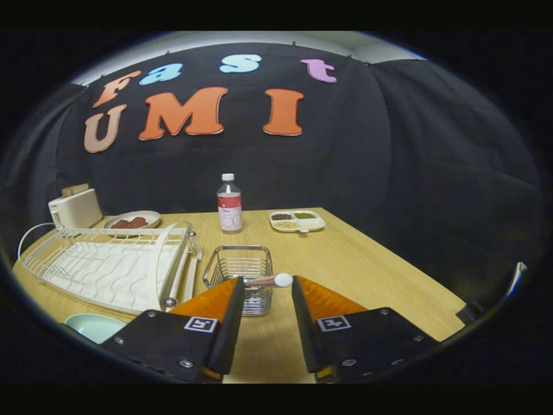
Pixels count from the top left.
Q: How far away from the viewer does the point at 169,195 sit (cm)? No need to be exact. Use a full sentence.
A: The camera sees the point at 169,195 at a depth of 66 centimeters.
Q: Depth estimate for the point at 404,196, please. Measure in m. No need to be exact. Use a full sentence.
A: From the viewpoint of this photo, the point at 404,196 is 0.73 meters away.
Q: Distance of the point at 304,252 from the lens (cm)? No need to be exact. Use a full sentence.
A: The distance from the camera to the point at 304,252 is 42 centimeters.
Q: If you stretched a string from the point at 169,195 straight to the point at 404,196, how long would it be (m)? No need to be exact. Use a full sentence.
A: Between the point at 169,195 and the point at 404,196, the distance is 1.02 meters.
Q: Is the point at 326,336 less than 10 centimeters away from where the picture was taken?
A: yes
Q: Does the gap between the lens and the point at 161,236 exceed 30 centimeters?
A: no
